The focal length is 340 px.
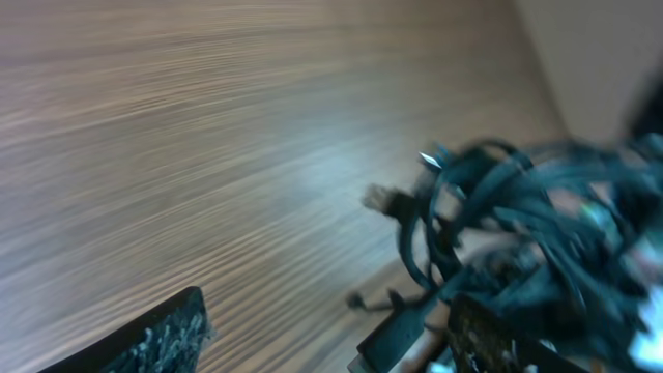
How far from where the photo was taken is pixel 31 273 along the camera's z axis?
0.213 m

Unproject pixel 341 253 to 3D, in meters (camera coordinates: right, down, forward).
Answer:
(0.010, 0.069, 0.351)

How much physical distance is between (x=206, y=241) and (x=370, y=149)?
21.5cm

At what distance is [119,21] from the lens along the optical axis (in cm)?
27.1

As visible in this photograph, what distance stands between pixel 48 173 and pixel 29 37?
0.099 metres

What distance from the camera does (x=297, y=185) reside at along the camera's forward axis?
33.7 cm

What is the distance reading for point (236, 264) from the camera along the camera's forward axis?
0.944ft

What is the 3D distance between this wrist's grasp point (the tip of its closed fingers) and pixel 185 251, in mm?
208

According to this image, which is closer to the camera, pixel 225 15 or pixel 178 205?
pixel 178 205

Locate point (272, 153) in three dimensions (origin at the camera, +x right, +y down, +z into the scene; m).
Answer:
(-0.058, -0.033, 0.328)

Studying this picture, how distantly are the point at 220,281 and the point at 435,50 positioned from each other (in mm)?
461

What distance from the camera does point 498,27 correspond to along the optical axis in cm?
67.1

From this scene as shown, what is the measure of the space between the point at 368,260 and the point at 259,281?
0.419ft

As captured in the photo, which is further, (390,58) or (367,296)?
(390,58)

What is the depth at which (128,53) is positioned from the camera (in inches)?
10.66

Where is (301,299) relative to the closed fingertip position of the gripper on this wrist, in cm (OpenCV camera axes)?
(-2.7, 7.2, 22.1)

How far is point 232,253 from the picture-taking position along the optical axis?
0.287 metres

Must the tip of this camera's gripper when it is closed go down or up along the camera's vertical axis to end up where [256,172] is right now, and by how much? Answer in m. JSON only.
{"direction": "up", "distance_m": 0.048}

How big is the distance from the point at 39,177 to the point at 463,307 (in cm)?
27.1

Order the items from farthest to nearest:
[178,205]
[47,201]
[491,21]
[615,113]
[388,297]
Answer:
1. [615,113]
2. [491,21]
3. [388,297]
4. [178,205]
5. [47,201]

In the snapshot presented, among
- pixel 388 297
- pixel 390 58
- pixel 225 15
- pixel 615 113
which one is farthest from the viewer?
pixel 615 113

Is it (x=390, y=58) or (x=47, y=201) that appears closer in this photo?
(x=47, y=201)

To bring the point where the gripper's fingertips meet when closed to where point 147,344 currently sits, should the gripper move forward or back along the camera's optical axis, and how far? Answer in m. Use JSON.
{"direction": "back", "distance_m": 0.027}

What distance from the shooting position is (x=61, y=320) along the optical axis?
0.710ft

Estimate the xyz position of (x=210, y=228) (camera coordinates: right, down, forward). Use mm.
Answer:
(-102, 34, 281)

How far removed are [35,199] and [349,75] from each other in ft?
1.055

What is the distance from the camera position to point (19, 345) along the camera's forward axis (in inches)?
8.03
